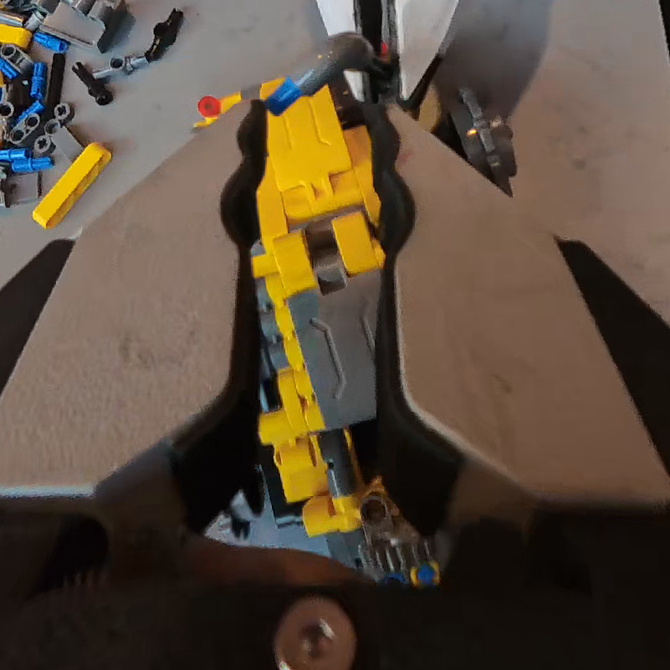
Q: What's the depth of point x=577, y=269 in this frame in cm? Leave out the unit.
A: 9.1
Q: Which is the closer of the two, point x=508, y=371 or point x=432, y=560?
A: point x=508, y=371
Q: farther from camera: point x=363, y=553 or point x=99, y=577?
A: point x=363, y=553
Q: Please determine how far apart point x=577, y=269 and point x=99, y=577 are. Answer in cm. Leave out the unit.
A: 6.6
Q: In this picture, how far from the camera is point x=643, y=147 in cm? Leave out the unit.
A: 23.9
